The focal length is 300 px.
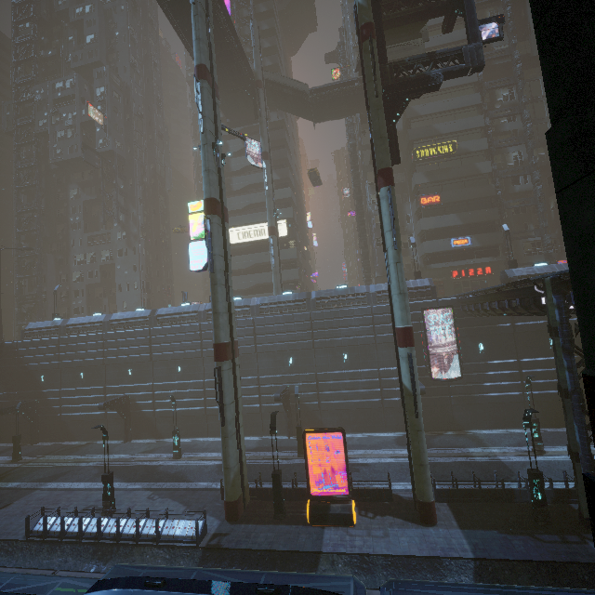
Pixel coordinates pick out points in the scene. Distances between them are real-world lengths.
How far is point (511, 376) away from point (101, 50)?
78844 mm

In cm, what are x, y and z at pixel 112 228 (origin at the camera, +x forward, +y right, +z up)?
(5516, -3421, 1284)

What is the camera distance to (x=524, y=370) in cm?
2612

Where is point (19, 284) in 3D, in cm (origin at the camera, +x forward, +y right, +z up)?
(5119, -4775, 232)

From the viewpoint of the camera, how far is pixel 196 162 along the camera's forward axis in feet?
253

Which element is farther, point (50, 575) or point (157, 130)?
point (157, 130)

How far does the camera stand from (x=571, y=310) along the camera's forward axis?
1498cm

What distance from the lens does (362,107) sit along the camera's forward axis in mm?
38969

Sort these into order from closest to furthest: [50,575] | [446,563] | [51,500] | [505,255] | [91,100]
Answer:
[446,563] → [50,575] → [51,500] → [505,255] → [91,100]

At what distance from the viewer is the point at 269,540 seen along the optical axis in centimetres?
1530

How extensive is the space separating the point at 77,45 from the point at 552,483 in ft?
290

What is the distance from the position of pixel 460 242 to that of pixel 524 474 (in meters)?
25.9

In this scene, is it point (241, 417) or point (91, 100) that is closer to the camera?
point (241, 417)

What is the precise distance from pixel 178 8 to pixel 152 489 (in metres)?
41.4

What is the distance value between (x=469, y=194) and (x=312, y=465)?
35.5m

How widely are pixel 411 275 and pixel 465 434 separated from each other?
68.3ft

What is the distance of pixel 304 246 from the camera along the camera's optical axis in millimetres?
50500

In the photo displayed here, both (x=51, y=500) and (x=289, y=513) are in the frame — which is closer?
(x=289, y=513)

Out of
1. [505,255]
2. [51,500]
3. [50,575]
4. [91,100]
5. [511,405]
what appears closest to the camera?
[50,575]

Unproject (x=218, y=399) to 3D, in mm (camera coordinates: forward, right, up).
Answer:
(17609, -4650, -6026)

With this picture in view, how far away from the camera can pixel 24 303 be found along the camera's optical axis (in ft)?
166

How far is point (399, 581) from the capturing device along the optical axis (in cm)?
1308

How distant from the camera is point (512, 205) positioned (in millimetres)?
37000
